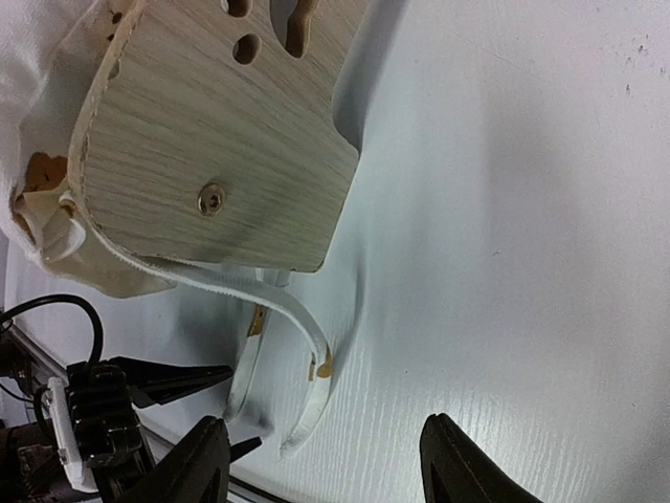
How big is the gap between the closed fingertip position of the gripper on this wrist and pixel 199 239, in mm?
78

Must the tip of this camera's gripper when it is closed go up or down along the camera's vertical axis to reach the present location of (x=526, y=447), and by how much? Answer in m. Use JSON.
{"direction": "down", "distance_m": 0.049}

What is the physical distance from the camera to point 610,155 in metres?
0.141

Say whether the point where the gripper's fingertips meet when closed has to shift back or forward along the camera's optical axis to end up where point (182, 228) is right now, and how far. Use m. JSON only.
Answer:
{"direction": "forward", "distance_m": 0.021}

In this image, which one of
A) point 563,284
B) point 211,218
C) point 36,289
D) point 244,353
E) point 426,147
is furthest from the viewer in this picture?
point 36,289

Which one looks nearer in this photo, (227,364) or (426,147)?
(426,147)

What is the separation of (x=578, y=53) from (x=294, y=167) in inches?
6.87

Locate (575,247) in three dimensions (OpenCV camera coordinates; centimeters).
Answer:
(12.2, -0.2, 14.8)

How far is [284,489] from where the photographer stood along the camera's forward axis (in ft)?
0.679

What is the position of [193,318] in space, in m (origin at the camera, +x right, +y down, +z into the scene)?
(-0.101, 0.050, 0.255)

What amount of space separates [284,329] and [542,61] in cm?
22.3

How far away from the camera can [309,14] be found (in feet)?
0.419

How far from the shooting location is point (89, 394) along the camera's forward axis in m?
0.109

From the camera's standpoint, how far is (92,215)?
0.084 m

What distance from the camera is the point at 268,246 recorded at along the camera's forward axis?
15.9cm

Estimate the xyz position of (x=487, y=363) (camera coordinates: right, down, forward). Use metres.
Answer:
(0.080, 0.056, 0.163)

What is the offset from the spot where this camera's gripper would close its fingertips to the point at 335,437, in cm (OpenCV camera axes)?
(0.5, 5.8, 10.2)

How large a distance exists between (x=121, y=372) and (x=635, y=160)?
0.259 metres

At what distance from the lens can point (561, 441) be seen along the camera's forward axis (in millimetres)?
139

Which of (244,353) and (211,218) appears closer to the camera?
(211,218)

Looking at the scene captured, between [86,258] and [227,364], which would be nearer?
[86,258]

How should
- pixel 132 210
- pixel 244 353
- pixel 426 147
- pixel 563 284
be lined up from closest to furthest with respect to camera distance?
pixel 132 210 < pixel 563 284 < pixel 426 147 < pixel 244 353

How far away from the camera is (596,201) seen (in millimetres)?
144

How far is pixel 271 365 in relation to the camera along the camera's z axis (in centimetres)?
22.0

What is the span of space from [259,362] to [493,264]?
15.4 centimetres

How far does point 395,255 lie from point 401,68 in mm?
114

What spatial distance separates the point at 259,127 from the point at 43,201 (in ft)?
0.292
